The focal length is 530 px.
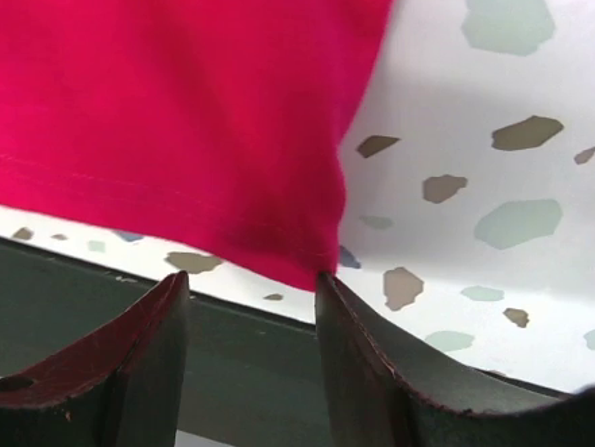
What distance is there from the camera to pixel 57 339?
220mm

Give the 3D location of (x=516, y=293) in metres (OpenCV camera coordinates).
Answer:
(0.063, 0.020, 0.157)

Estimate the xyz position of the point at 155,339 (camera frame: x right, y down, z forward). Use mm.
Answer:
(-27, 22, 100)

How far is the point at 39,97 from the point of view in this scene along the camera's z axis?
12.7 centimetres

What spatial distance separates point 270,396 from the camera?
8.72 inches

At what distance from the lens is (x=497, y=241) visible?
0.472ft

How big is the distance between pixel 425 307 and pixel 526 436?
0.127 m

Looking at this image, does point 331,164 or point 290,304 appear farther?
point 290,304

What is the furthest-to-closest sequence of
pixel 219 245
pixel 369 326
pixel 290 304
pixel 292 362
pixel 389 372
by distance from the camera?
pixel 292 362, pixel 290 304, pixel 219 245, pixel 369 326, pixel 389 372

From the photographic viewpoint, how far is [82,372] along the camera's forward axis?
7.8 cm

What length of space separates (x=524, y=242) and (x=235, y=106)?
0.271 ft

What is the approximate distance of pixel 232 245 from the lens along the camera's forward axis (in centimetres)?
15.6

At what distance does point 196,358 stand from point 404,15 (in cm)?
15.5

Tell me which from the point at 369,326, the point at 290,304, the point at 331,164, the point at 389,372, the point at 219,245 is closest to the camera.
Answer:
the point at 389,372

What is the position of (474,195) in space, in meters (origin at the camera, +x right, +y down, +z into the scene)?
(0.043, -0.007, 0.134)

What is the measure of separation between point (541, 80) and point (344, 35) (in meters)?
0.041

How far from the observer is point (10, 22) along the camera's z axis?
11.4 cm

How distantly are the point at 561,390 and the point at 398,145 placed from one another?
11.8 cm

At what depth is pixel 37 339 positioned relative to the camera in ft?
0.733

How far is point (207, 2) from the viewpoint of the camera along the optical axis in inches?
4.16

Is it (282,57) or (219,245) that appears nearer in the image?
(282,57)

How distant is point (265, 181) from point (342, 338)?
4.7 centimetres

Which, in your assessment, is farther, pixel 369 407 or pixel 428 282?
pixel 428 282
